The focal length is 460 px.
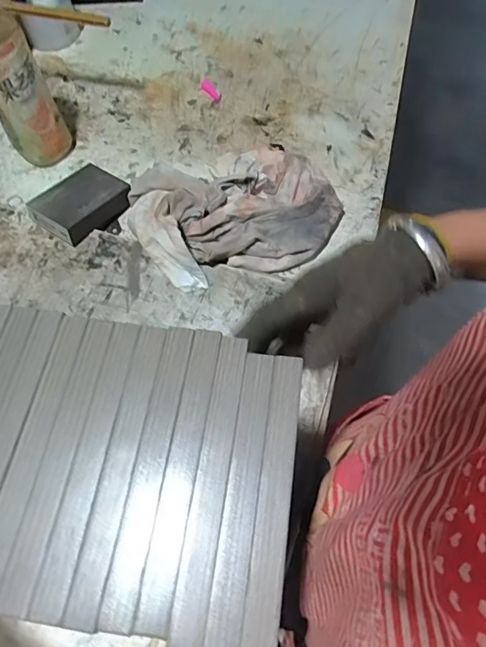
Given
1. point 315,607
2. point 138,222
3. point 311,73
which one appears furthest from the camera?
point 311,73

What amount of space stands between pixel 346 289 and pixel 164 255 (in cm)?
24.0

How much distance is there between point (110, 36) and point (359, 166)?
46.7cm

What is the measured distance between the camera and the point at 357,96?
0.652 meters

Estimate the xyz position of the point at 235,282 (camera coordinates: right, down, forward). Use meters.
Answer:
(-0.008, -0.044, 0.497)

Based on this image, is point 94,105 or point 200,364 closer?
point 200,364

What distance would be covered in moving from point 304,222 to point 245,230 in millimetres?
69

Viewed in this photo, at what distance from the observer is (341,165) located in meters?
0.592

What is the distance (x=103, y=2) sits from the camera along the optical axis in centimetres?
76.4

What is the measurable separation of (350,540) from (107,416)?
0.433 ft

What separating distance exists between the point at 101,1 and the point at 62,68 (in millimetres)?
172

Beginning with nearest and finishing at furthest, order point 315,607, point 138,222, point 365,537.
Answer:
point 365,537 < point 315,607 < point 138,222

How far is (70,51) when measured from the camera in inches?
28.33

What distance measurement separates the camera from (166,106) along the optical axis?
0.653m

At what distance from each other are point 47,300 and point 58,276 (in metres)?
0.033

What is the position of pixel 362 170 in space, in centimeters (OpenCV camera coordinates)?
(15.4, -19.7, 58.7)

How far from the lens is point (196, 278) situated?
0.491 metres

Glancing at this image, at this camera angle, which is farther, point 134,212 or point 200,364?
point 134,212

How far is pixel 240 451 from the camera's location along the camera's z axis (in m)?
0.226

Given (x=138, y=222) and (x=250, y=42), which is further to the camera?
(x=250, y=42)

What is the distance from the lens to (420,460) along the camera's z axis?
0.205 m

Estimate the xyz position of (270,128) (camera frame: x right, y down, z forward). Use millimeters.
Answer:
(38, -268, 626)

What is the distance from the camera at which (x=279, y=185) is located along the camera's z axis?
561 mm
